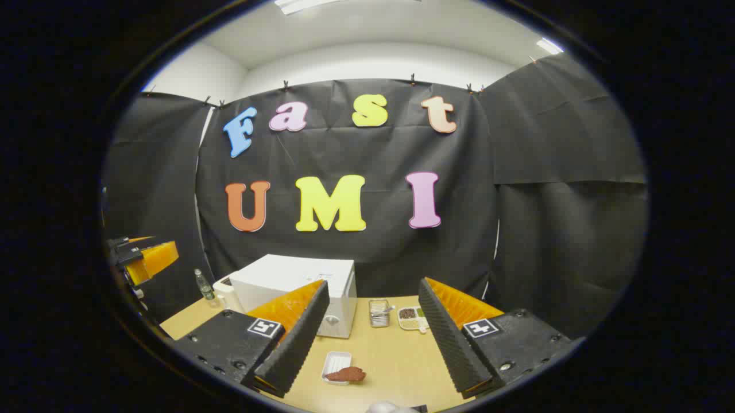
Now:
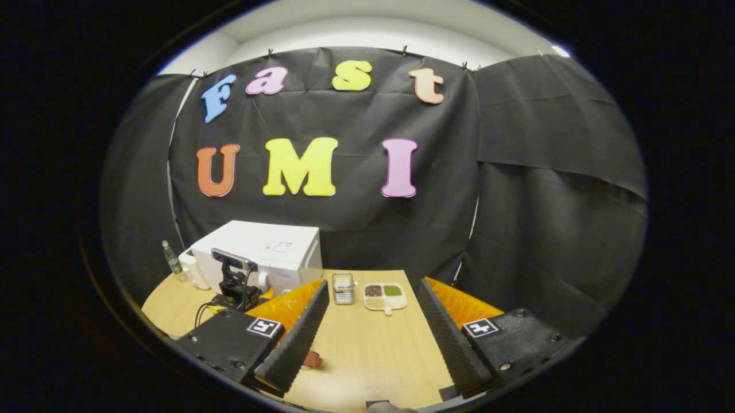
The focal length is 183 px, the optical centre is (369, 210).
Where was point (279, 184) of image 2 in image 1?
[312, 221]
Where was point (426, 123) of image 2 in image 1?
[443, 153]
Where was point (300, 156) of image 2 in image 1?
[329, 193]
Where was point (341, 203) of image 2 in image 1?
[372, 237]
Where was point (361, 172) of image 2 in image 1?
[388, 206]
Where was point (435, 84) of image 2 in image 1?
[446, 112]
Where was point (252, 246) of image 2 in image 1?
[292, 278]
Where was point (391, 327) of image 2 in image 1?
[426, 344]
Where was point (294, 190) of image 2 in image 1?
[326, 226]
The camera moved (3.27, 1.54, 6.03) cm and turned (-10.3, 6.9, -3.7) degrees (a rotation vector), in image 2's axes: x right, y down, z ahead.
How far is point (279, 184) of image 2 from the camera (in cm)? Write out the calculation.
In image 1: (312, 221)
Lens distortion: too large to triangulate
Depth ≈ 78.3 cm
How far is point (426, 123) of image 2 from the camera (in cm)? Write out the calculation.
In image 1: (443, 153)
Lens distortion: too large to triangulate
Depth ≈ 74.4 cm
